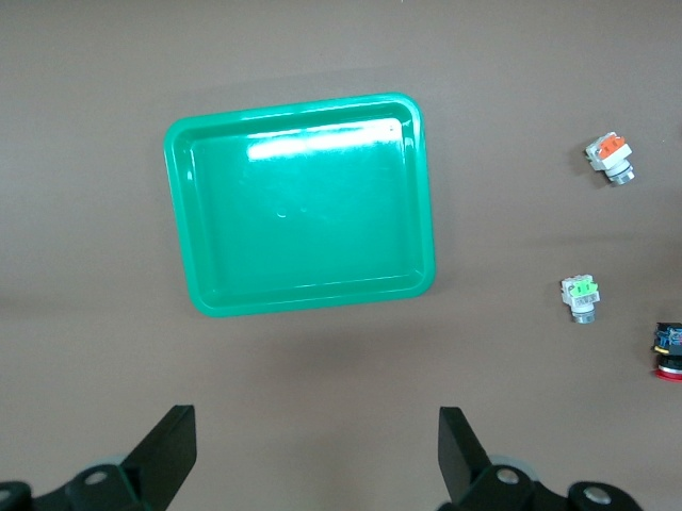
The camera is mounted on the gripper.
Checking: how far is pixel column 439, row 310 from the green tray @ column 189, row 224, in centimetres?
36.3 centimetres

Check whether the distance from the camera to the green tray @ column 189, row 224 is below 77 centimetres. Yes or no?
yes

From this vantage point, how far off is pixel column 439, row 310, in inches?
23.2 inches

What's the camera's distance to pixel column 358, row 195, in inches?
22.0 inches

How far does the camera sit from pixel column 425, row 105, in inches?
21.3 inches

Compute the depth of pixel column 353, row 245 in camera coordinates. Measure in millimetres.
572 millimetres

